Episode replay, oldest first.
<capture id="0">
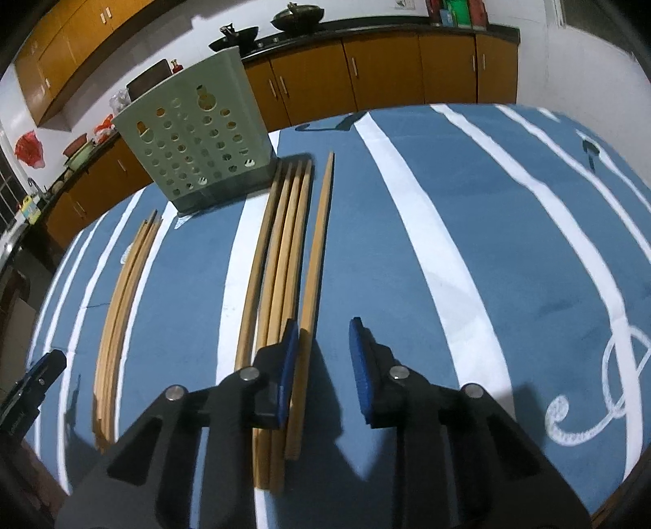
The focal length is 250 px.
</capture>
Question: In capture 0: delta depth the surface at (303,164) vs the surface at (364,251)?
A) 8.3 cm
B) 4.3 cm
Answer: A) 8.3 cm

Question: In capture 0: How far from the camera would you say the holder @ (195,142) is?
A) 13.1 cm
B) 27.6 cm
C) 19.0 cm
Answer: C) 19.0 cm

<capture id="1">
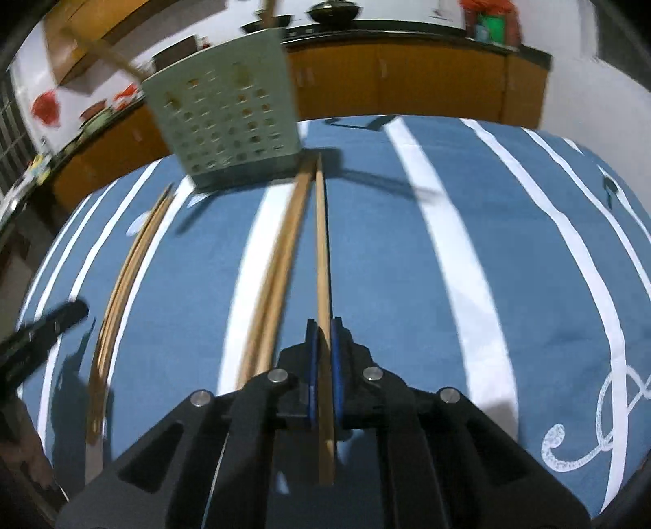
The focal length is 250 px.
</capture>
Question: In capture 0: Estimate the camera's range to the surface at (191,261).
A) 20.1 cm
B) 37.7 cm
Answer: A) 20.1 cm

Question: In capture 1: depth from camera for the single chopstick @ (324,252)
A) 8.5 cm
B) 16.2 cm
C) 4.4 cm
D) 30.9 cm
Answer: B) 16.2 cm

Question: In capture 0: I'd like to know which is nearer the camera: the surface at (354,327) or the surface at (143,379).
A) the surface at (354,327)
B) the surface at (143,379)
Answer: A) the surface at (354,327)

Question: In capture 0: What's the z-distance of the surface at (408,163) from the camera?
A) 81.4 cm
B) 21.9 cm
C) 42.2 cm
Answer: B) 21.9 cm

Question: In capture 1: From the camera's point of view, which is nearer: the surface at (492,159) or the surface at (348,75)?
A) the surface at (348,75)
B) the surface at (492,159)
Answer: B) the surface at (492,159)

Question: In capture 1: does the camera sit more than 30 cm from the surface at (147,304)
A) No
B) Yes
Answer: A) No

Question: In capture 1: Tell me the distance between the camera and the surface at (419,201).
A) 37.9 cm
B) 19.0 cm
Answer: B) 19.0 cm

